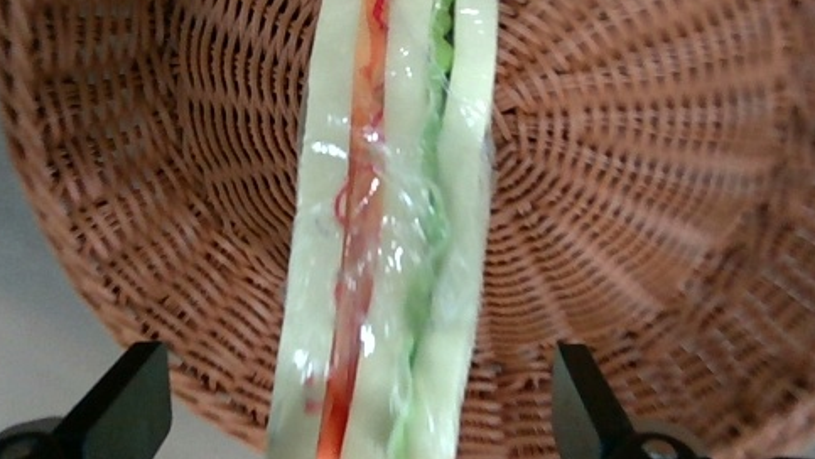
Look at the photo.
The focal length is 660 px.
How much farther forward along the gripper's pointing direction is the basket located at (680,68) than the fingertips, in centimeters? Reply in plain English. The forward offset of the basket located at (680,68) from the gripper's fingertips along the gripper's axis is 5.4 centimeters.
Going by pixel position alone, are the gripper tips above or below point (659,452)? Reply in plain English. In the photo, the gripper tips are above point (659,452).
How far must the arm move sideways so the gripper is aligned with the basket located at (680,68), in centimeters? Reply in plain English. With respect to the gripper tips, the lateral displacement of the basket located at (680,68) is 9.7 centimeters to the right.
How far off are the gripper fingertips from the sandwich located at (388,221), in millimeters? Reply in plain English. Right now, the sandwich located at (388,221) is 34 millimeters from the gripper tips.
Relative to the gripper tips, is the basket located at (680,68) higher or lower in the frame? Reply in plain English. In the frame, the basket located at (680,68) appears higher than the gripper tips.
